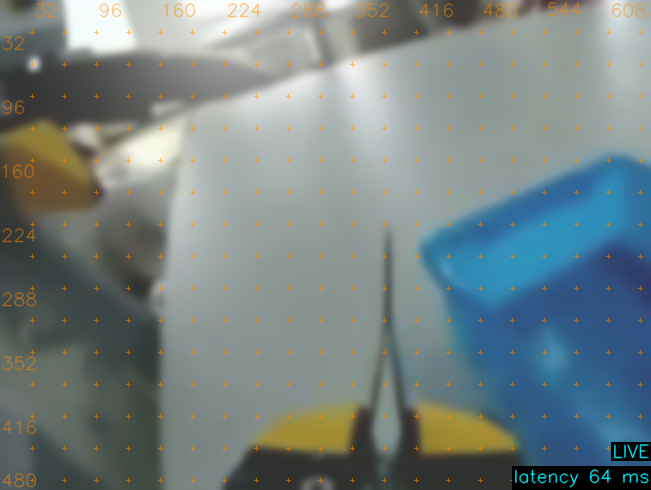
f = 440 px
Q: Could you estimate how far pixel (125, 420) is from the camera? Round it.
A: Around 9 inches.
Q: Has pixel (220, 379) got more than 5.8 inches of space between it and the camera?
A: Yes.
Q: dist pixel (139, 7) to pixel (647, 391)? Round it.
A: It comes to 175 inches.
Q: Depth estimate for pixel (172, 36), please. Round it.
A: Looks like 144 inches.
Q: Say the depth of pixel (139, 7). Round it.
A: It's roughly 136 inches from the lens.
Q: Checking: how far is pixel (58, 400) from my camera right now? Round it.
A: Approximately 8 inches.
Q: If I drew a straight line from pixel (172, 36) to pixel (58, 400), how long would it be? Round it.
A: It's about 167 inches.
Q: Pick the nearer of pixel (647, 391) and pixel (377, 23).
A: Pixel (647, 391) is nearer the lens.
